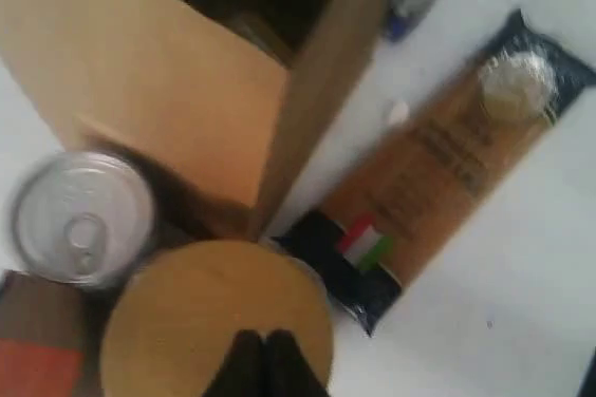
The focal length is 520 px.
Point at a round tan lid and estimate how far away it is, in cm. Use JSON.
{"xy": [177, 319], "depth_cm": 21.2}
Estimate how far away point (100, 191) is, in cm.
26.7
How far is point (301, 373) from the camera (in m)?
0.09
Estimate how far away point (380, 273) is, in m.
0.37
